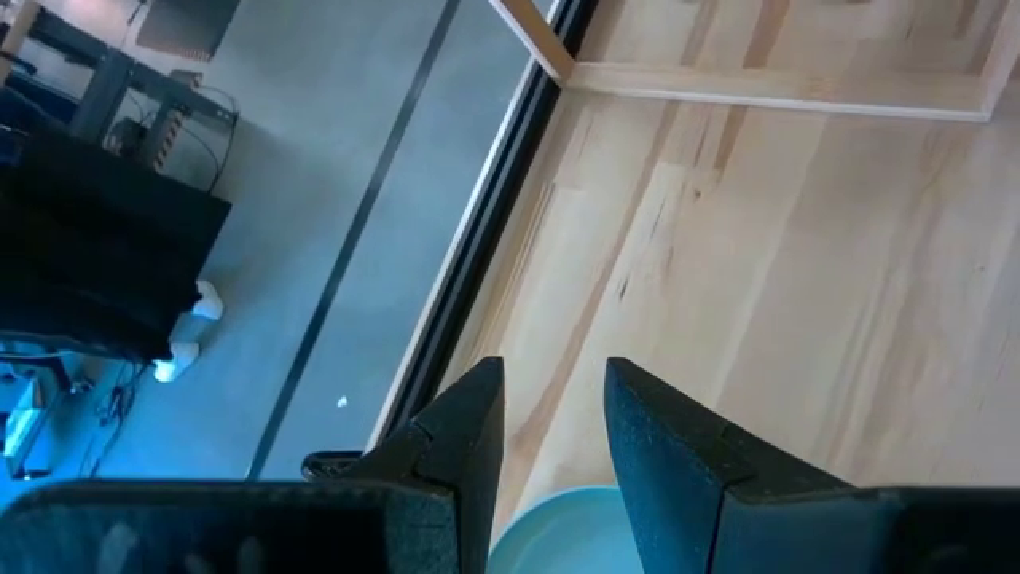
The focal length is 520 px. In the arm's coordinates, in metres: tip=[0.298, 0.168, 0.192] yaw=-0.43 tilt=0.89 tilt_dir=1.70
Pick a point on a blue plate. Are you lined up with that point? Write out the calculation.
Blue plate: at (568, 536)
Spot straight below the gripper: (748, 445)
Offset right in the image ≈ -0.104 m
Offset up in the image ≈ -0.046 m
Image right, in the arm's axes = (cos(yaw), sin(yaw)) = (cos(-0.43), sin(-0.43)) = (0.909, -0.417)
Image up, in the arm's axes = (-sin(yaw), cos(yaw)) = (0.417, 0.909)
Move = offset right × image right + offset up × image up = -0.104 × (0.909, -0.417) + (-0.046) × (0.417, 0.909) = (-0.114, 0.002) m
Goal = tip + move = (0.298, 0.168) + (-0.114, 0.002) = (0.184, 0.170) m
Length of the move = √((-0.114)² + 0.002²) = 0.114 m
Lined up (within 0.02 m)? 0.114 ≥ 0.02, so no
